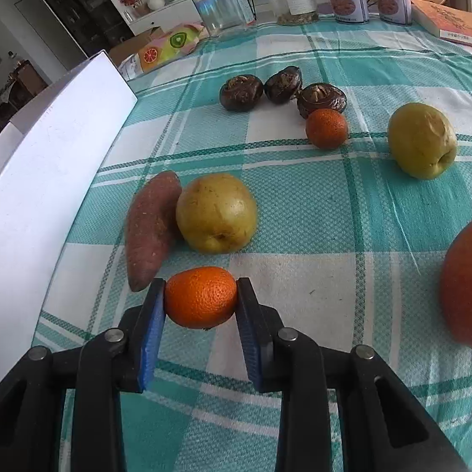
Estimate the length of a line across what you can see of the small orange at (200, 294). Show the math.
Physical span ≈ 2.8 cm
Endpoints: (200, 266), (200, 329)
Apparent span = 329 − 266 = 63 px
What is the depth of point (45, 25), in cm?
291.0
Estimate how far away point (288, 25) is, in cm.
32.5
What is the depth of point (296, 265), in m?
0.14
